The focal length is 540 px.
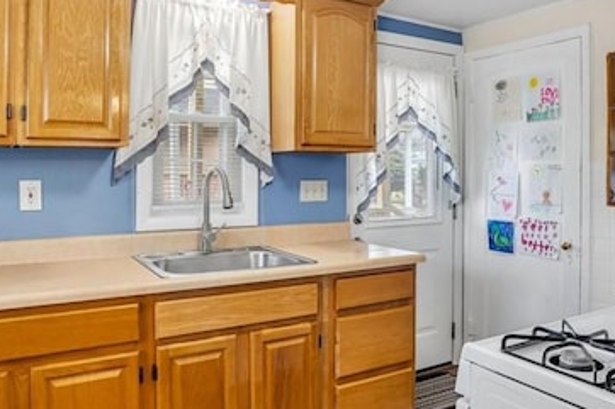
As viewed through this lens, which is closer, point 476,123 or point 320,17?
point 320,17

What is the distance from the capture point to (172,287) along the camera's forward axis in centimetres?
192

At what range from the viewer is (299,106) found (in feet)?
8.42

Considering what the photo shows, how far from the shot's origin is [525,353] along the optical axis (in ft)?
3.92

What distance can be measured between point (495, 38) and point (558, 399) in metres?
2.78

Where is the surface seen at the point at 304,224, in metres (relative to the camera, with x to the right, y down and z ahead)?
(-0.01, 0.11, 2.94)

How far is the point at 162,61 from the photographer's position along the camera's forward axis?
2.45 metres

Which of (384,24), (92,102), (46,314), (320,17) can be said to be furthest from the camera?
(384,24)

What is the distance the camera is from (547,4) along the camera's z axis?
296cm

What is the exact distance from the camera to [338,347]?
7.52 ft

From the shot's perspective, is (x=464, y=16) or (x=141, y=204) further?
(x=464, y=16)

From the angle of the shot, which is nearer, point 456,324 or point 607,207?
point 607,207

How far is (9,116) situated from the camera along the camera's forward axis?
2.02 metres

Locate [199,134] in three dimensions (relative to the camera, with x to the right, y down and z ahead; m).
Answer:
(-0.53, -0.35, 2.69)

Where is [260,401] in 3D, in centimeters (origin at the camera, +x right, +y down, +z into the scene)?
(-18, 77, 213)

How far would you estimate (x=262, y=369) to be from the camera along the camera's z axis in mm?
2126

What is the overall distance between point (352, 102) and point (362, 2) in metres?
0.51

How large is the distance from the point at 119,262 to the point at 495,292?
2.26m

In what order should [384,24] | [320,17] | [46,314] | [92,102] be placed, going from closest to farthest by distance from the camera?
[46,314], [92,102], [320,17], [384,24]

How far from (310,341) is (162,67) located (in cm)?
137

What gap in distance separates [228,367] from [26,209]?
1.07 m

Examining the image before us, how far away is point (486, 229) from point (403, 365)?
1284mm

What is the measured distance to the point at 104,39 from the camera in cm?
214
